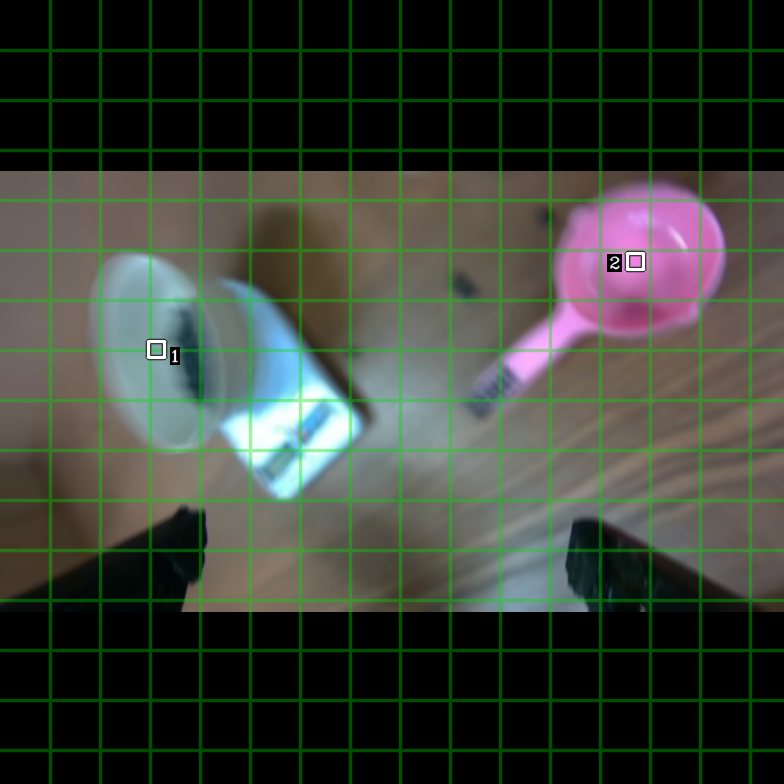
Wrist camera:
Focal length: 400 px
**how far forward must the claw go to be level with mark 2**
15.2 centimetres or so.

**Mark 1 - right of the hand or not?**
no

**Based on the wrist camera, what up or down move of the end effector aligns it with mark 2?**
Shift 4.7 centimetres up to line up.

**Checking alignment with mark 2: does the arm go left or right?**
For mark 2, it's right.

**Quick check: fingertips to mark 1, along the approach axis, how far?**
About 31.1 centimetres, forward only.

